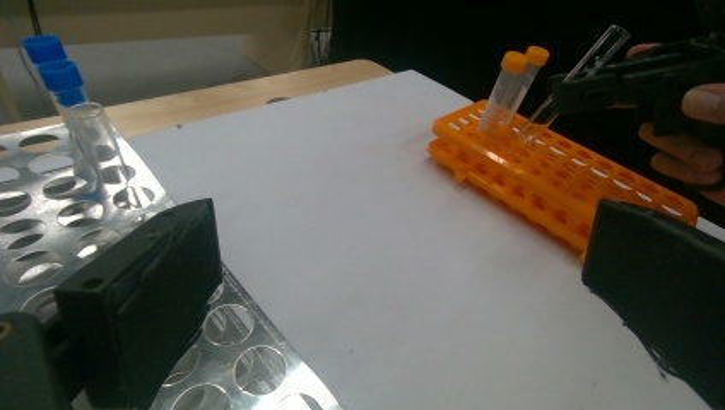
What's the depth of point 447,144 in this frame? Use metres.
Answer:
0.403 metres
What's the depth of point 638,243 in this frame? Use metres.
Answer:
0.080 metres
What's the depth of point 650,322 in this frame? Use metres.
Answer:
0.077 metres
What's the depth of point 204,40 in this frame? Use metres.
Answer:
2.262 metres
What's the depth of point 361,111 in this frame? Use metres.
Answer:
0.474 metres
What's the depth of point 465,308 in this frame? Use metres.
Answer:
0.273 metres
